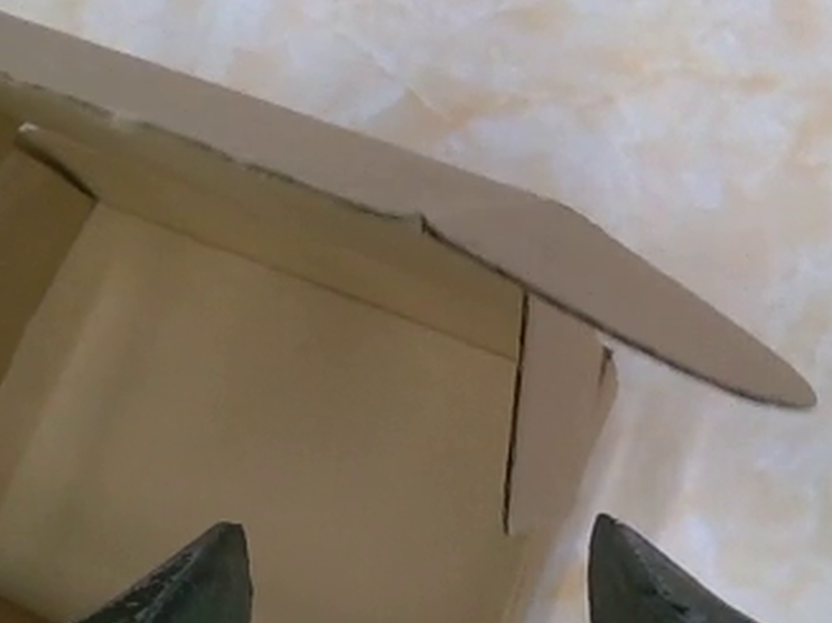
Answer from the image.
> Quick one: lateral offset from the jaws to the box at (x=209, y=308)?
9.8 centimetres to the left
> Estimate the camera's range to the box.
43.6 centimetres
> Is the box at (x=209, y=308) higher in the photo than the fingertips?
yes
